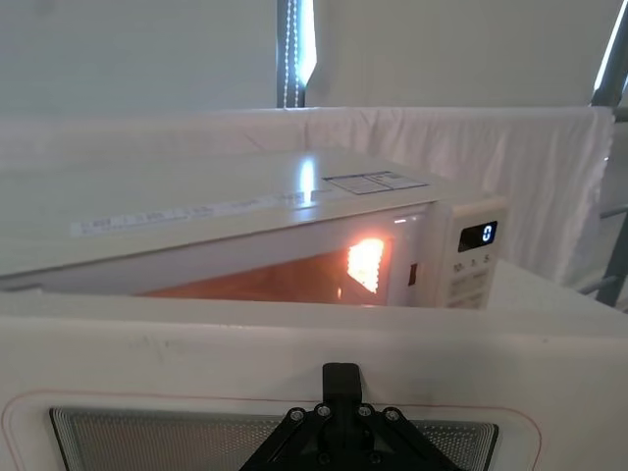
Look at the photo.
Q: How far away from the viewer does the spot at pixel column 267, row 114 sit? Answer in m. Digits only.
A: 0.580
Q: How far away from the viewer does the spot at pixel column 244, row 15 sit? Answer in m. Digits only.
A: 0.723
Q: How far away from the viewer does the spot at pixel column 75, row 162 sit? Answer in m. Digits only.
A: 0.461
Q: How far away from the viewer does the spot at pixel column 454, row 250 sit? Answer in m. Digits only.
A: 0.354
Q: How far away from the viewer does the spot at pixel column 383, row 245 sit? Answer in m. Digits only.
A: 0.345
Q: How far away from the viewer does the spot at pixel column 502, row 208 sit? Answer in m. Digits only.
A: 0.369
